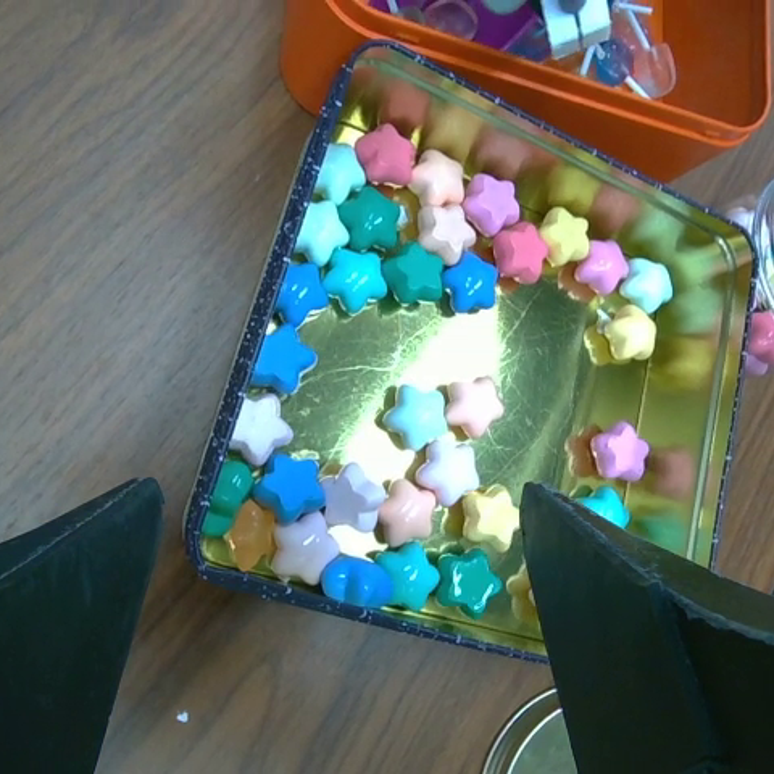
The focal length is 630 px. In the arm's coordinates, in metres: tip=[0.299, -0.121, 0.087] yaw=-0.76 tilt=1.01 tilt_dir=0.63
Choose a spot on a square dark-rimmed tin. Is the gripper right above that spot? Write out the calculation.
Square dark-rimmed tin: at (678, 395)
Where the gripper would land: (295, 492)
Error right in the picture: about 0.154 m
Error up in the picture: about 0.039 m
Picture right, in the arm's axes = (cos(yaw), sin(yaw)) = (cos(-0.76), sin(-0.76)) = (0.725, -0.689)
Picture up, in the arm's axes = (-sin(yaw), cos(yaw)) = (0.689, 0.725)
Move = error right * picture right + error up * picture up = 0.154 * (0.725, -0.689) + 0.039 * (0.689, 0.725) = (0.139, -0.078) m
Goal = tip + move = (0.299, -0.121) + (0.139, -0.078) = (0.438, -0.199) m
Length of the move = sqrt(0.139^2 + (-0.078)^2) = 0.159 m
Lined up (within 0.02 m)? 0.159 >= 0.02, so no
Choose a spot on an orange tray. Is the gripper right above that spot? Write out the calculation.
Orange tray: at (716, 104)
Where the gripper would land: (295, 492)
Error right in the picture: about 0.174 m
Error up in the picture: about 0.164 m
Picture right, in the arm's axes = (cos(yaw), sin(yaw)) = (cos(-0.76), sin(-0.76)) = (0.725, -0.689)
Picture up, in the arm's axes = (-sin(yaw), cos(yaw)) = (0.689, 0.725)
Move = error right * picture right + error up * picture up = 0.174 * (0.725, -0.689) + 0.164 * (0.689, 0.725) = (0.239, -0.001) m
Goal = tip + move = (0.299, -0.121) + (0.239, -0.001) = (0.538, -0.122) m
Length of the move = sqrt(0.239^2 + (-0.001)^2) = 0.239 m
Lined up (within 0.02 m)? 0.239 >= 0.02, so no
